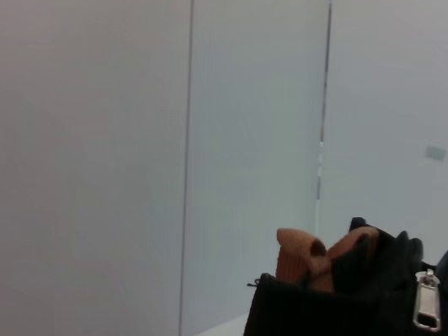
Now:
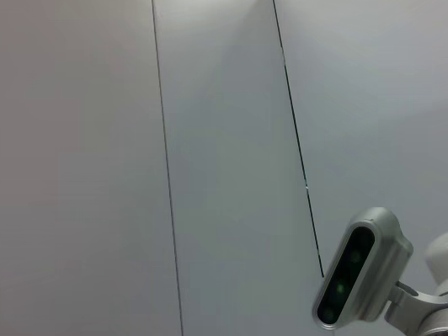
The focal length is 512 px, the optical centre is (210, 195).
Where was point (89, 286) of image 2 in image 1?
[106, 23]
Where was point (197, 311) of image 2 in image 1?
[207, 77]
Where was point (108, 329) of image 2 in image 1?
[121, 74]
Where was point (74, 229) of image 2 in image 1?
out of view
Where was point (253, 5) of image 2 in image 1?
out of view
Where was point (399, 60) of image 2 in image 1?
out of view
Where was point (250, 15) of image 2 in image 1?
out of view
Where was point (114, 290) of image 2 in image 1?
[130, 33]
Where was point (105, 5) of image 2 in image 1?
out of view
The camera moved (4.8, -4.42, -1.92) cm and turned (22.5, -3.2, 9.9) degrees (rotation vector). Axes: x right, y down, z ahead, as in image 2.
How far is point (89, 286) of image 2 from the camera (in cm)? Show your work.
Match in image 1: (106, 23)
Lens distortion: small
With the camera's turn undone = (106, 23) rotated by (-22.5, 3.2, -9.9) degrees = (130, 247)
Parallax in x = 130 - 89 = 41 px
Pixels from centre = 130 - 210 = -80 px
Depth = (focal length × move right - pixels from centre × move ahead) / parallax = (512 × 4.8 - (-80) × (-1.92)) / 41 = (2457.6 - 153.6) / 41 = 2304 / 41 = 56.2 cm
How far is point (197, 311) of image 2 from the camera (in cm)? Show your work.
Match in image 1: (207, 77)
Lens distortion: small
With the camera's turn undone = (207, 77) rotated by (-22.5, 3.2, -9.9) degrees = (233, 280)
Parallax in x = 233 - 197 = 36 px
Pixels from centre = 233 - 210 = 23 px
Depth = (focal length × move right - pixels from centre × move ahead) / parallax = (512 × 4.8 - 23 × (-1.92)) / 36 = (2457.6 - (-44.16)) / 36 = 2501.76 / 36 = 69.5 cm
